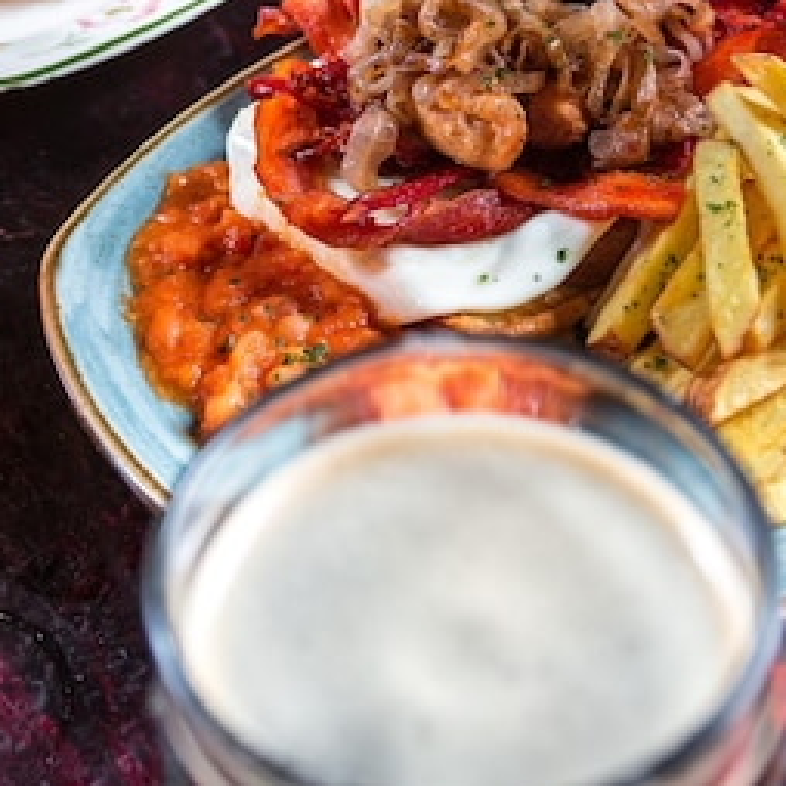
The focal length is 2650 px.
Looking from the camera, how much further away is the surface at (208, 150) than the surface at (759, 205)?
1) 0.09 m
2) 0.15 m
1)

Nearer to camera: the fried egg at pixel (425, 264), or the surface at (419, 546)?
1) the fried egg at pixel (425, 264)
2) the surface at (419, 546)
2)

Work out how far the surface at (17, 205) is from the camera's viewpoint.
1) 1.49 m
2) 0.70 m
2)

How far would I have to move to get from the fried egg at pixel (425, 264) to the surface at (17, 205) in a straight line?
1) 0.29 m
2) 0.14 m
2)

